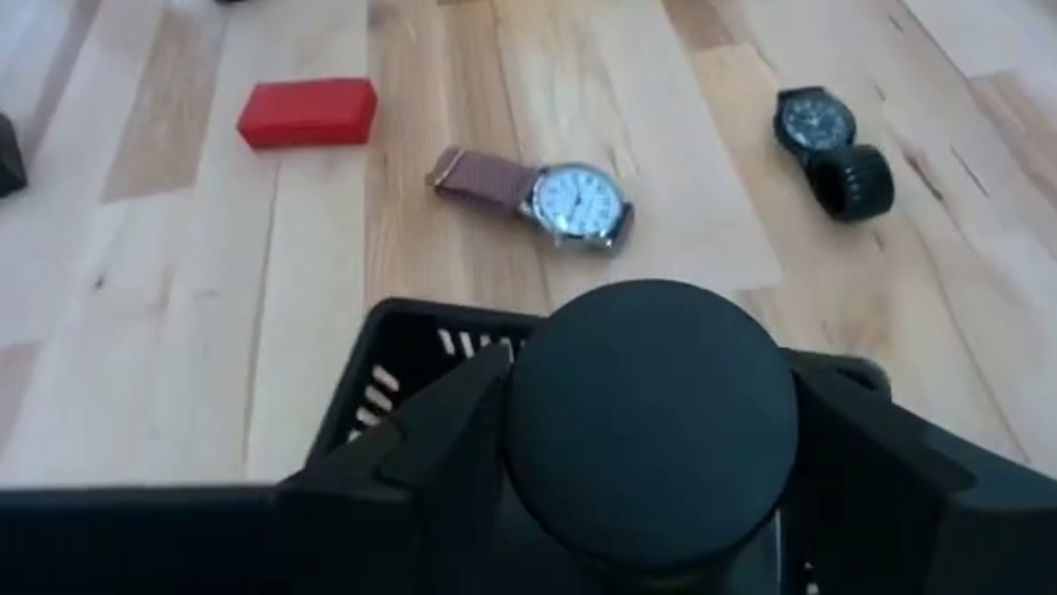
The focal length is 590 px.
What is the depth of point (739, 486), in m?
0.08
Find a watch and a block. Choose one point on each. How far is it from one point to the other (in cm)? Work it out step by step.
Watch: at (564, 195), depth: about 25.3 cm
Block: at (301, 113), depth: about 29.6 cm
Offset across the image: about 14.2 cm
Depth offset = 29.6 - 25.3 = 4.3 cm
Distance = sqrt(offset across the image^2 + depth offset^2) = sqrt(14.2^2 + 4.3^2) = 14.8 cm
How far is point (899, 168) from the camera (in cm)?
27.2
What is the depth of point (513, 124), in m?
0.30
